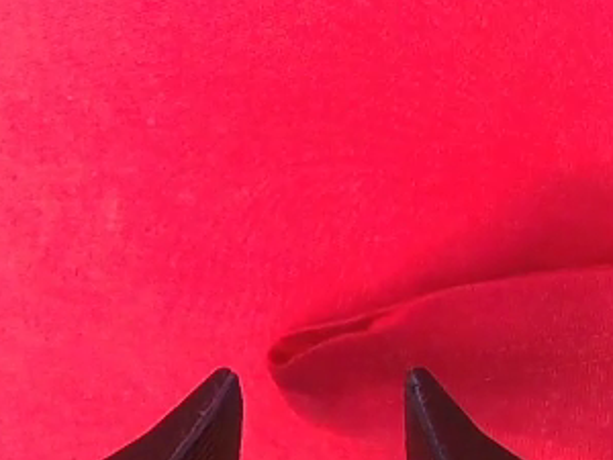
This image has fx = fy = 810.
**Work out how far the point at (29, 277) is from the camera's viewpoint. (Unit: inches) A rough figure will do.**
7 in

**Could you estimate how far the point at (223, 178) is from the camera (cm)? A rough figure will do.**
16 cm

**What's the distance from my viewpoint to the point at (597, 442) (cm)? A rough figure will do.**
16 cm

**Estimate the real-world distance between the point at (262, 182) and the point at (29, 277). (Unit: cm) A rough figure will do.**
6 cm

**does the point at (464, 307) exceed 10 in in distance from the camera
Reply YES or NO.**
NO

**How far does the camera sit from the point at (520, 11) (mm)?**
138 mm

